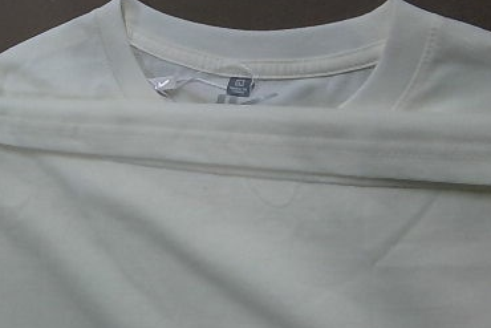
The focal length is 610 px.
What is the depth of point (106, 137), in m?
0.40
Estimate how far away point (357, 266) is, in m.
0.34
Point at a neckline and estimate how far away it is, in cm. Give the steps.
Position in the image: (392, 37)
Opposite edges: (105, 50), (427, 53)
Apparent size = √((427 - 105)² + (53 - 50)²) = 322 px
Physical size ≈ 19.2 cm
Distance from the camera = focal length · physical size / apparent size = 610 · 19.2 / 322 = 36.4 cm
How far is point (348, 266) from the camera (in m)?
0.34
